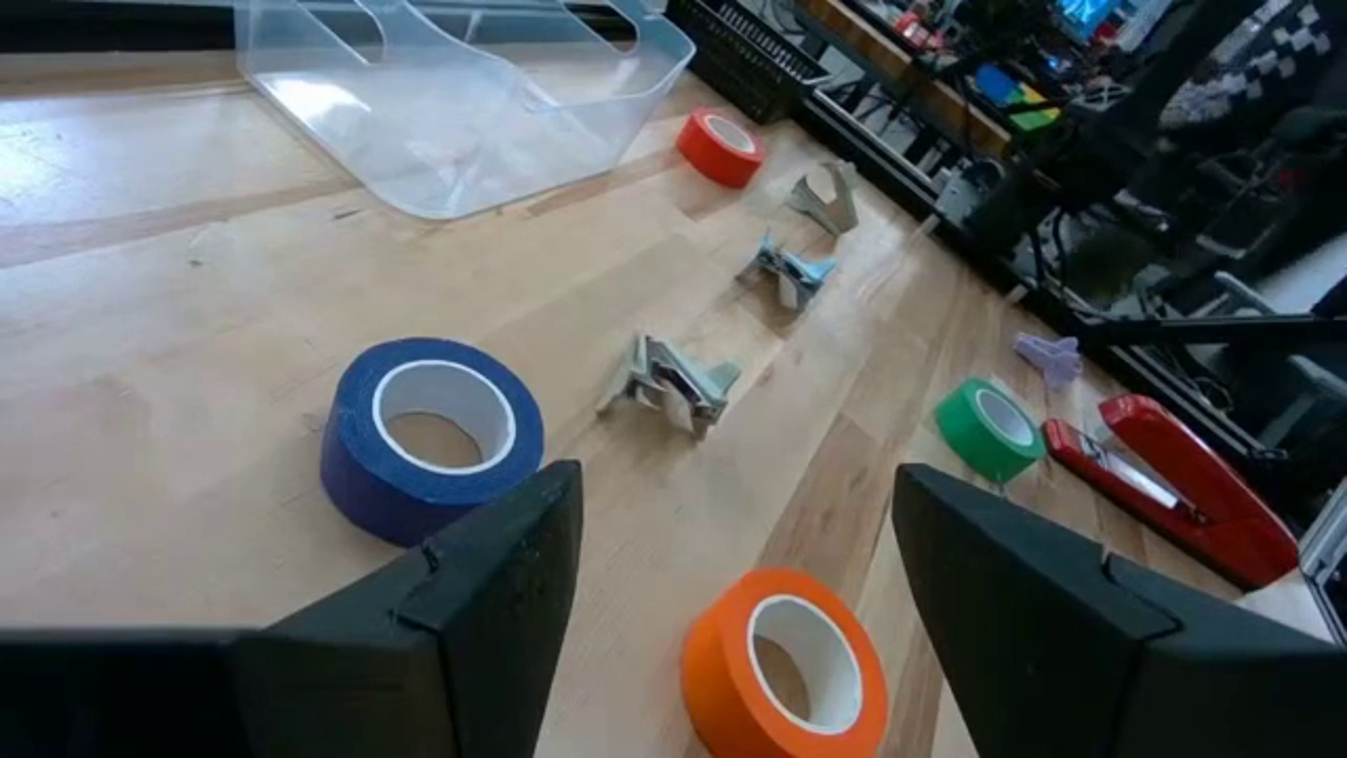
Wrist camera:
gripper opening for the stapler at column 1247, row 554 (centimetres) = 6.5
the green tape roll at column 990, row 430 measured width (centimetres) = 5.9
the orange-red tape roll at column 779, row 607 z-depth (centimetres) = 22.8
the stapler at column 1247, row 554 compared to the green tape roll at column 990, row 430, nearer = green tape roll
